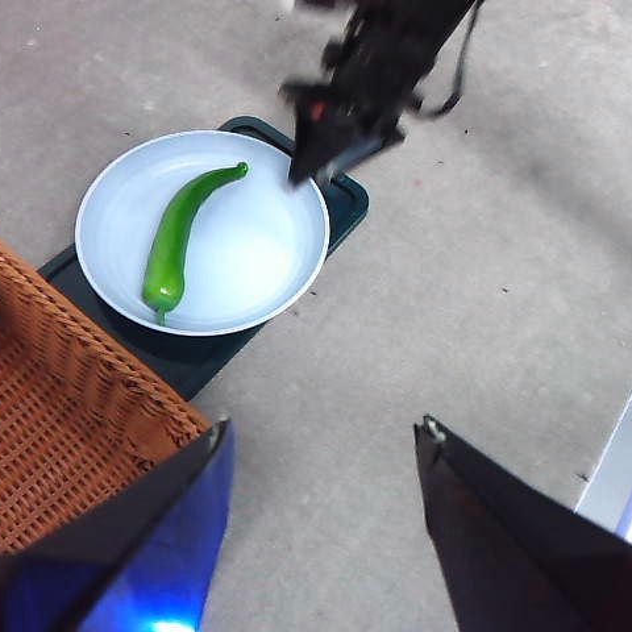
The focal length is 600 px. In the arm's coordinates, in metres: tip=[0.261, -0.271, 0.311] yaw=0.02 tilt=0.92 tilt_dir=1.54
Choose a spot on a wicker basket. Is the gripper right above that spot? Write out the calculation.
Wicker basket: at (67, 418)
Spot straight below the gripper: (301, 604)
Gap right in the image ~ -0.165 m
Gap up in the image ~ 0.115 m
Image right, in the arm's axes = (cos(yaw), sin(yaw)) = (cos(0.02), sin(0.02)) = (1.000, 0.020)
Image up, in the arm's axes = (-sin(yaw), cos(yaw)) = (-0.020, 1.000)
Move = gap right * image right + gap up * image up = -0.165 * (1.000, 0.020) + 0.115 * (-0.020, 1.000) = (-0.167, 0.112) m
New position = tip + move = (0.261, -0.271) + (-0.167, 0.112) = (0.094, -0.159) m
Length of the move = sqrt((-0.167)**2 + 0.112**2) = 0.201 m
Lined up (within 0.02 m)? 0.201 >= 0.02, so no
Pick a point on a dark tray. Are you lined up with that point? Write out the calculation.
Dark tray: at (187, 361)
Spot straight below the gripper: (301, 604)
Gap right in the image ~ -0.090 m
Gap up in the image ~ 0.166 m
Image right, in the arm's axes = (cos(yaw), sin(yaw)) = (cos(0.02), sin(0.02)) = (1.000, 0.020)
Image up, in the arm's axes = (-sin(yaw), cos(yaw)) = (-0.020, 1.000)
Move = gap right * image right + gap up * image up = -0.090 * (1.000, 0.020) + 0.166 * (-0.020, 1.000) = (-0.093, 0.164) m
New position = tip + move = (0.261, -0.271) + (-0.093, 0.164) = (0.168, -0.107) m
Length of the move = sqrt((-0.093)**2 + 0.164**2) = 0.189 m
Lined up (within 0.02 m)? 0.189 >= 0.02, so no
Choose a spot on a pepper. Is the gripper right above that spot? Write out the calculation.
Pepper: at (163, 286)
Spot straight below the gripper: (301, 604)
Gap right in the image ~ -0.110 m
Gap up in the image ~ 0.215 m
Image right, in the arm's axes = (cos(yaw), sin(yaw)) = (cos(0.02), sin(0.02)) = (1.000, 0.020)
Image up, in the arm's axes = (-sin(yaw), cos(yaw)) = (-0.020, 1.000)
Move = gap right * image right + gap up * image up = -0.110 * (1.000, 0.020) + 0.215 * (-0.020, 1.000) = (-0.114, 0.213) m
New position = tip + move = (0.261, -0.271) + (-0.114, 0.213) = (0.147, -0.058) m
Length of the move = sqrt((-0.114)**2 + 0.213**2) = 0.242 m
Lined up (within 0.02 m)? 0.242 >= 0.02, so no
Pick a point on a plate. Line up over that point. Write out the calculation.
Plate: at (260, 231)
Spot straight below the gripper: (301, 604)
Gap right in the image ~ -0.041 m
Gap up in the image ~ 0.294 m
Image right, in the arm's axes = (cos(yaw), sin(yaw)) = (cos(0.02), sin(0.02)) = (1.000, 0.020)
Image up, in the arm's axes = (-sin(yaw), cos(yaw)) = (-0.020, 1.000)
Move = gap right * image right + gap up * image up = -0.041 * (1.000, 0.020) + 0.294 * (-0.020, 1.000) = (-0.047, 0.293) m
New position = tip + move = (0.261, -0.271) + (-0.047, 0.293) = (0.214, 0.022) m
Length of the move = sqrt((-0.047)**2 + 0.293**2) = 0.297 m
Lined up before moving (within 0.02 m)? 0.297 >= 0.02, so no
